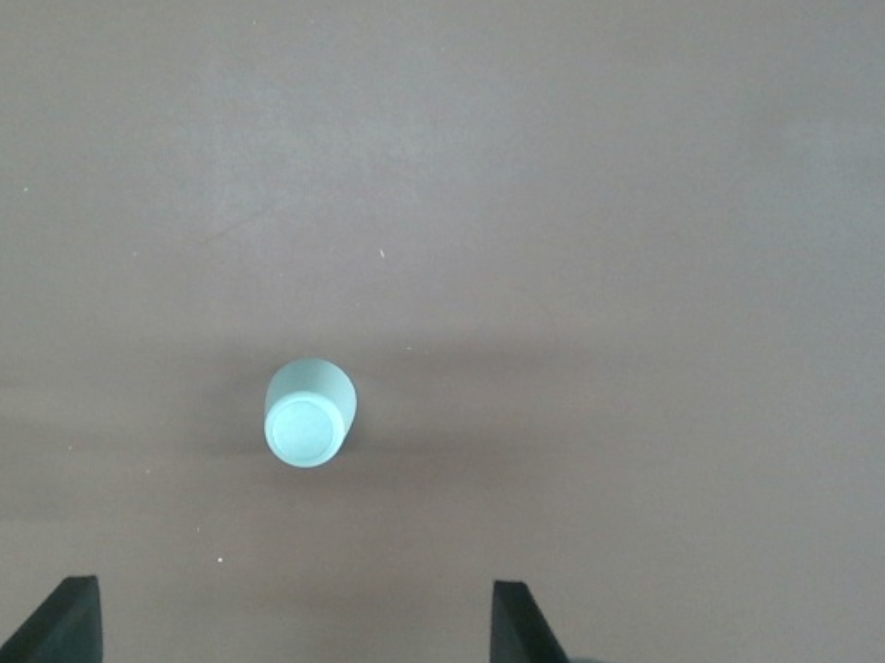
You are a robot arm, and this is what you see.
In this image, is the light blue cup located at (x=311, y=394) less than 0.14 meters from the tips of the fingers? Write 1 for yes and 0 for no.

0

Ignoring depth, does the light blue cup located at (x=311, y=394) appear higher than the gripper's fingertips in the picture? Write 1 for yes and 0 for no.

1

